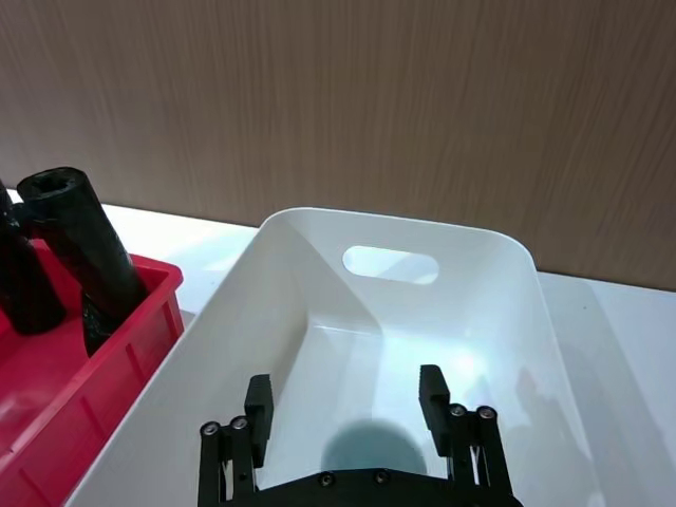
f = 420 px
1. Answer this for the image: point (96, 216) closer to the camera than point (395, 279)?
Yes.
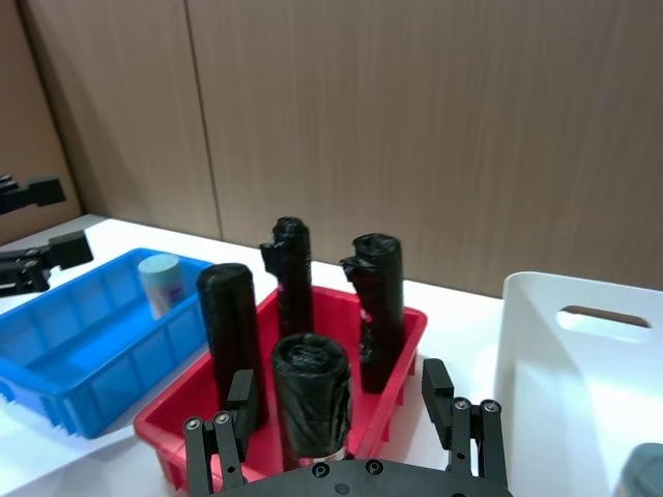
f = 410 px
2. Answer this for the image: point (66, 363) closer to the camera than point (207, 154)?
Yes.
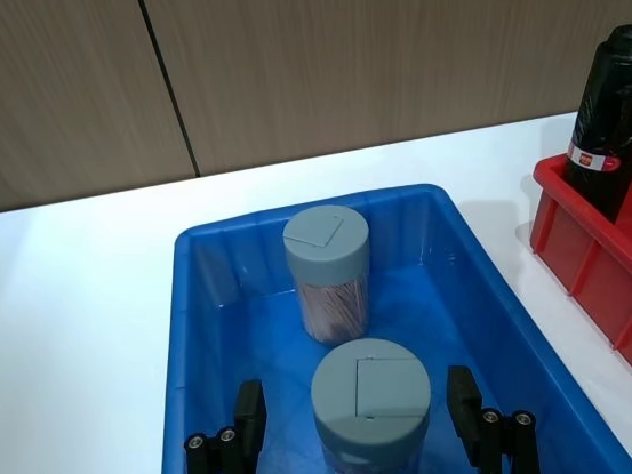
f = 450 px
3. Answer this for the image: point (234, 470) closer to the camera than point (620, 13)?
Yes.
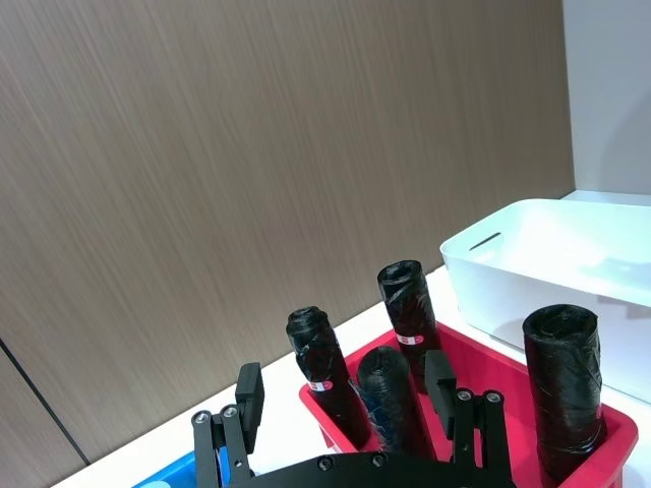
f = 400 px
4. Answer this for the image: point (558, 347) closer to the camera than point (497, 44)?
Yes.
